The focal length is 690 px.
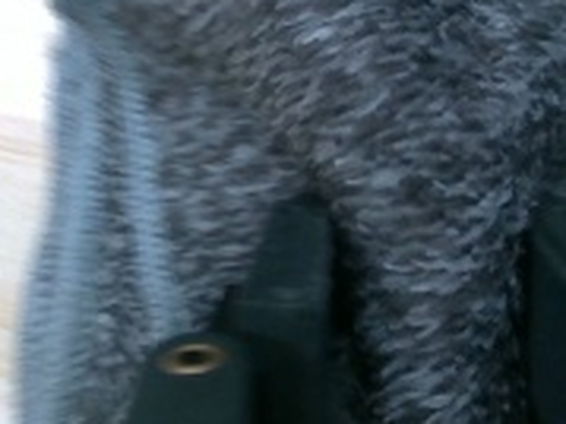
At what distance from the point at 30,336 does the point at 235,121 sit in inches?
2.14

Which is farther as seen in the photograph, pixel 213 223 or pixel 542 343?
pixel 213 223

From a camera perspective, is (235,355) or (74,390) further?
(74,390)

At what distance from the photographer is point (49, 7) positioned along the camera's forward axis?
0.148m

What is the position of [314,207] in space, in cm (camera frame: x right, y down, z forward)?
(0.5, -0.1, 9.4)

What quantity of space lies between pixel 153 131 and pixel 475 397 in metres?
0.061

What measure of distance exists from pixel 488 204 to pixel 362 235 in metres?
0.017

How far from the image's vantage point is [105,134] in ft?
0.370

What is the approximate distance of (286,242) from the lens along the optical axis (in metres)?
0.084

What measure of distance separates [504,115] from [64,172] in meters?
0.082

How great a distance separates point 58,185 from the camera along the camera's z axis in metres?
0.133

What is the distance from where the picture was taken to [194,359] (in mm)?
70

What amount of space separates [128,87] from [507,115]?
0.196 ft

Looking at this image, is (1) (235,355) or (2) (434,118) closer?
(1) (235,355)

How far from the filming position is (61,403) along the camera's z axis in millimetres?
99

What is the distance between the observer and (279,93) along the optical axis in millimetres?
97

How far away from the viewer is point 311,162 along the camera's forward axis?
9.4cm

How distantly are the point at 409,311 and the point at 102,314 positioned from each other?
0.044 metres

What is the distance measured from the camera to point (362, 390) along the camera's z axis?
3.35 inches

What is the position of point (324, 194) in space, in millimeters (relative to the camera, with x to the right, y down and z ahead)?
(6, -2, 93)

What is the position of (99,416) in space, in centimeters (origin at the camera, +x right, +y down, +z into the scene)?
(-2.4, 2.7, 9.6)
